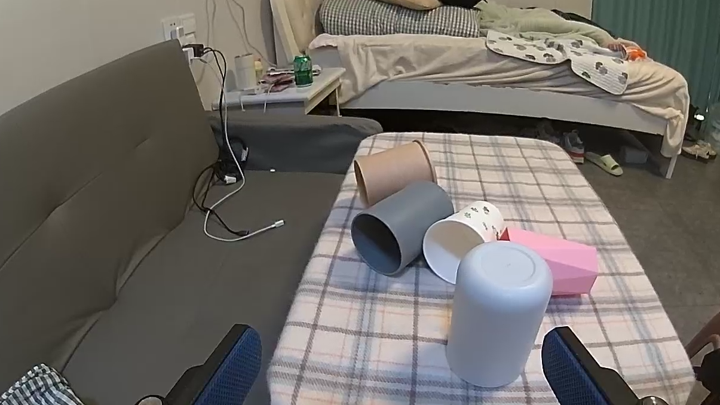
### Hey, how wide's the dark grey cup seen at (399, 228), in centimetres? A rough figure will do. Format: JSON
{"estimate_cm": 6}

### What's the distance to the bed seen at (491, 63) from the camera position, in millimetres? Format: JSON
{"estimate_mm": 1533}

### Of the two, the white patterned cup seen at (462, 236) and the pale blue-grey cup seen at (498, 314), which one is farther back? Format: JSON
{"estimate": "white patterned cup"}

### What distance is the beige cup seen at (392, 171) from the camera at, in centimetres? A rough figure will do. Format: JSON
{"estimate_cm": 44}

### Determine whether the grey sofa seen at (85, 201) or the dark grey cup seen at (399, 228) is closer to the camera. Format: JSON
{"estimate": "dark grey cup"}

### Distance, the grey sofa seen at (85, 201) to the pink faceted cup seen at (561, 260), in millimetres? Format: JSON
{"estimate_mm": 831}

